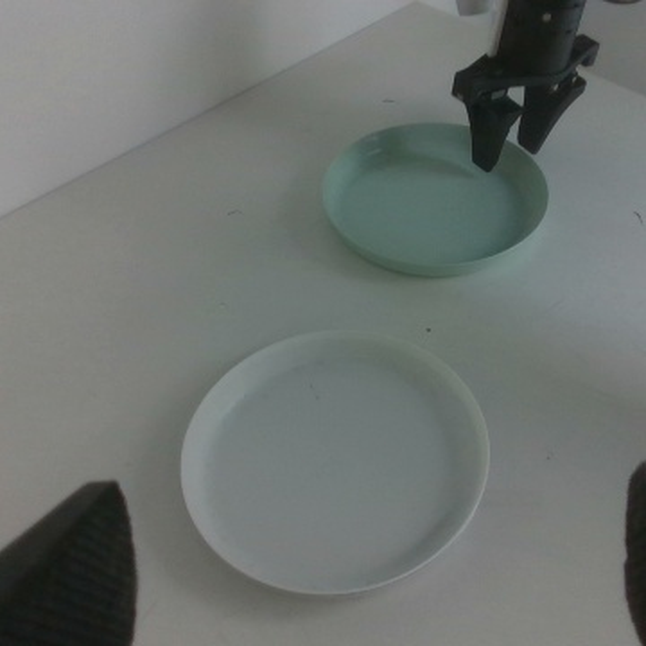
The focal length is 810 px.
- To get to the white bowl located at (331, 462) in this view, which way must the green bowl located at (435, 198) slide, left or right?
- left
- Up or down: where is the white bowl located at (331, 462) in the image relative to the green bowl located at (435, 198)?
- down
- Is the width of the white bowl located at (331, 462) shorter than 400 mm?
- yes
